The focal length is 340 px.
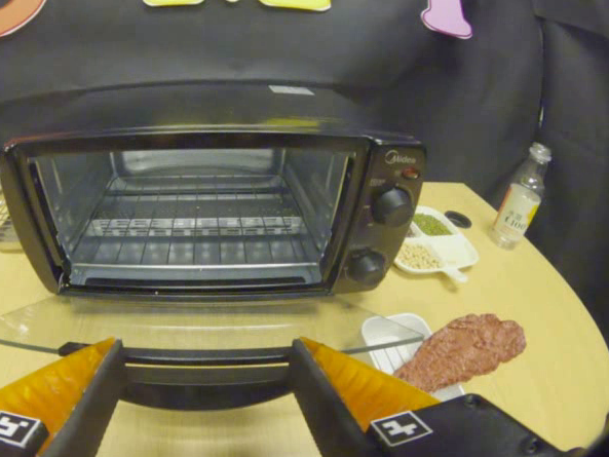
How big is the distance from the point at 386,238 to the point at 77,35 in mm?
599

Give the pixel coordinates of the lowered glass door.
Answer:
[180, 327]

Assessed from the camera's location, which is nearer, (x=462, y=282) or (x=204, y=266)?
(x=204, y=266)

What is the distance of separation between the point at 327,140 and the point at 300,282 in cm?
16.0

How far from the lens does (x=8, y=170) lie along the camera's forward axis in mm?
169

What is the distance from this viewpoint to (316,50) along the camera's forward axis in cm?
55.0

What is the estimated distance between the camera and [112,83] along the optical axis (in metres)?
0.47

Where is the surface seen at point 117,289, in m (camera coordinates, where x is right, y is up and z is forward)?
(-0.169, -0.066, 0.271)

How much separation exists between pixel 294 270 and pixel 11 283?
1.078ft

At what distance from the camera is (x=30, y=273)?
299 mm

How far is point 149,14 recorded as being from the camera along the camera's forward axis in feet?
1.37

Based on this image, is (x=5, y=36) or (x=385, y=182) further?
(x=5, y=36)

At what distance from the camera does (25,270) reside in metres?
0.30

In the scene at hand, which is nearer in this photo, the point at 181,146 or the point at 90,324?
the point at 181,146

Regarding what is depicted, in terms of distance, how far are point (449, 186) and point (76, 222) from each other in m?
0.70

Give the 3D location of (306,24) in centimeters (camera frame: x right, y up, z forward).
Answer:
(3.4, 42.6, 51.5)

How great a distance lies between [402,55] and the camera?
60.1 centimetres

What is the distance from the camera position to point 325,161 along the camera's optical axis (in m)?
0.31
